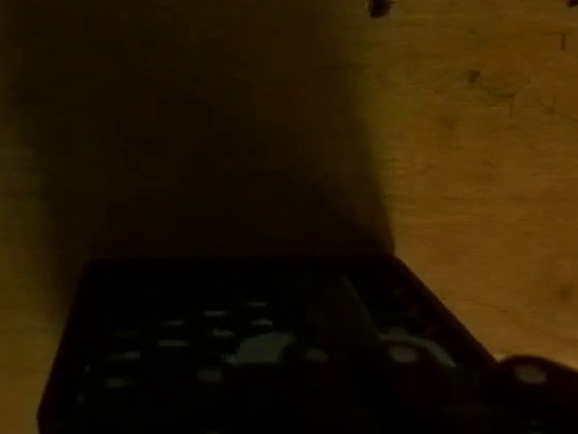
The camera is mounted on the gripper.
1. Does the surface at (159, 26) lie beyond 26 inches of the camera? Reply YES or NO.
NO
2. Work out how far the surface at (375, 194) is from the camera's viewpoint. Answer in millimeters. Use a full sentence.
In this image, the depth of the surface at (375, 194) is roughly 333 millimeters.
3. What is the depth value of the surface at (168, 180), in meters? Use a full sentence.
The distance from the camera to the surface at (168, 180) is 0.317 meters.
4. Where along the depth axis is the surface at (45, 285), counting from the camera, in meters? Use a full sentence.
Relative to the camera, the surface at (45, 285) sits at a depth of 0.320 meters.
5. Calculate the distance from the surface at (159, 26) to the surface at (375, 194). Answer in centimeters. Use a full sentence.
Between the surface at (159, 26) and the surface at (375, 194), the distance is 11.4 centimeters.
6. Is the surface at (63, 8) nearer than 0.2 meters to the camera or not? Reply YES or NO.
NO
